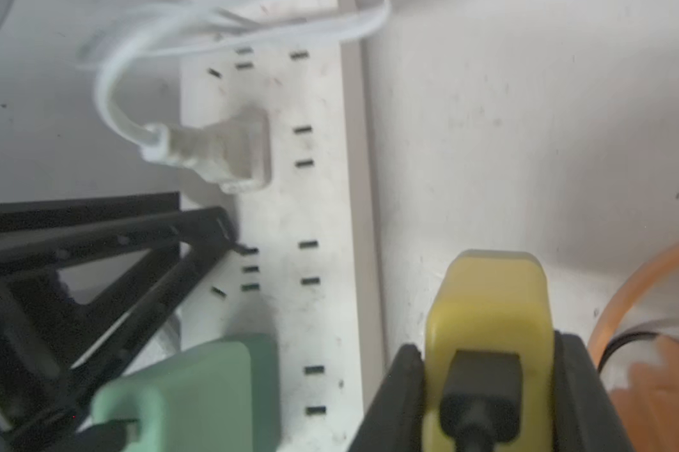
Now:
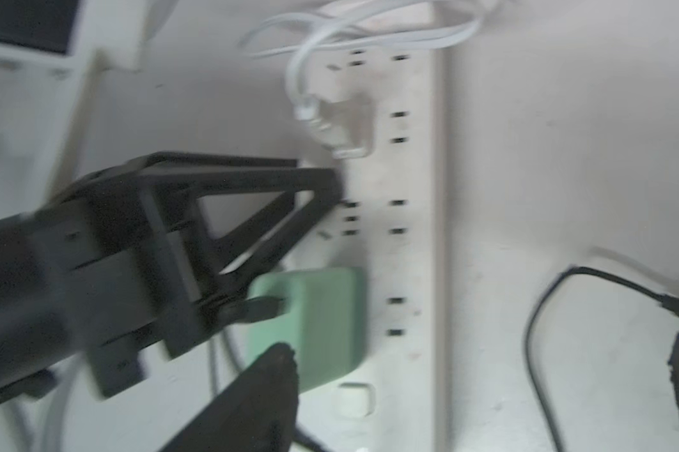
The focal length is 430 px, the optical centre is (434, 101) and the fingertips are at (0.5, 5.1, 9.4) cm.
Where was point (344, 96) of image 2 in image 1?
[227, 112]
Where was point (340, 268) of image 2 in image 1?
[234, 342]
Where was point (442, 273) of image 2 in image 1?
[373, 323]
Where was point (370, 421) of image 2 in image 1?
out of view
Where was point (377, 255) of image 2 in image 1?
[286, 314]
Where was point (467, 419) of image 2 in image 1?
out of view
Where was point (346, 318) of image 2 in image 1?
[245, 409]
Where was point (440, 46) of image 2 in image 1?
[350, 37]
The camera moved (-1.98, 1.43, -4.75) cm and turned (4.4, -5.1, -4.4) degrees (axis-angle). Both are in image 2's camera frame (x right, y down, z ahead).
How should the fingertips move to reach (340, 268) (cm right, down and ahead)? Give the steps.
In image 1: (234, 342)
Lens distortion: small
Without the rotation = (234, 342) rotated by (-4.4, 5.1, 4.4) degrees = (252, 362)
Disparity in y = 362 - 268 = 94 px
Pixels from centre = 362 - 101 = 261 px
Depth = (focal length * move down - pixels from centre * move ahead) / disparity = (430 * 1.43 - 261 * (-4.75)) / 94 = (614.9 - (-1239.75)) / 94 = 1854.65 / 94 = 19.7 cm
Right of the camera ≈ -4.4 cm
Down from the camera ≈ 7.2 cm
From the fingertips = (right, down, depth) - fingertips = (-4.4, 7.2, 19.7) - (0.5, 5.1, 9.4) = (-4.9, 2.1, 10.3) cm
Between the fingers? no
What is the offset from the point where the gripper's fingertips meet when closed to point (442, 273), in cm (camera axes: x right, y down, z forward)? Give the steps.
In image 1: (373, 323)
Lens distortion: small
Without the rotation = (373, 323) rotated by (-4.4, 5.1, 4.4) degrees = (391, 360)
Disparity in y = 360 - 273 = 87 px
Pixels from centre = 360 - 101 = 259 px
Depth = (focal length * move down - pixels from centre * move ahead) / disparity = (430 * 1.43 - 259 * (-4.75)) / 87 = (614.9 - (-1230.25)) / 87 = 1845.15 / 87 = 21.2 cm
Right of the camera ≈ 0.3 cm
Down from the camera ≈ 7.9 cm
From the fingertips = (right, down, depth) - fingertips = (0.3, 7.9, 21.2) - (0.5, 5.1, 9.4) = (-0.2, 2.8, 11.8) cm
Between the fingers? no
